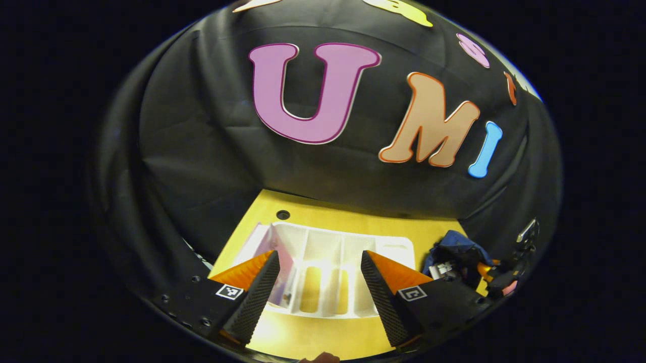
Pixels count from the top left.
(1) Tell me how far into the scene the point at column 429, row 282 sits, measured from the camera.
Solution: Its depth is about 6.8 cm.
(2) So how far away from us is the white bookshelf seen at column 328, row 252 in this picture?
Solution: 40.5 cm, roughly.
(3) Which is nearest the camera out of the point at column 329, row 129 and the point at column 254, row 158?
Solution: the point at column 329, row 129
(4) Along the viewing direction, how far away is the point at column 239, row 77?
Solution: The point at column 239, row 77 sits about 29.3 cm away.
(5) Work out how far the point at column 185, row 193 is from the camera's viewpoint.
Solution: Approximately 43.2 cm.
(6) Estimate depth: the point at column 229, row 111.
Solution: About 36.6 cm.
(7) I'd like the distance from the camera to the point at column 317, row 219.
Solution: 64.0 cm or so.
(8) I'm wondering how far the white bookshelf seen at column 328, row 252 is from the point at column 254, row 158.
Solution: 41.9 cm or so.
